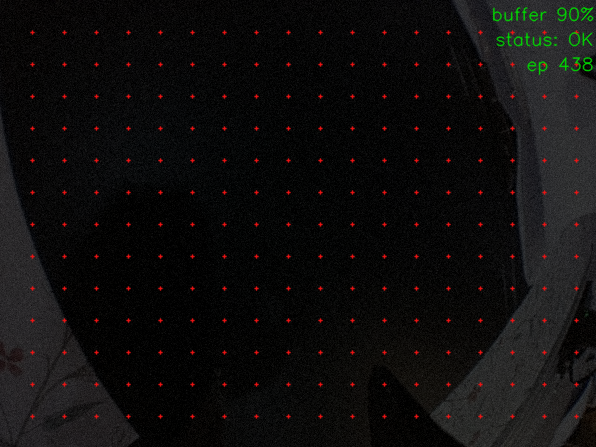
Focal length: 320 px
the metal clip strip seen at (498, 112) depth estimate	19.5 cm
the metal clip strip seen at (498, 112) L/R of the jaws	Right
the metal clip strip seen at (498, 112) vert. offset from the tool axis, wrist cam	Up 7.7 cm
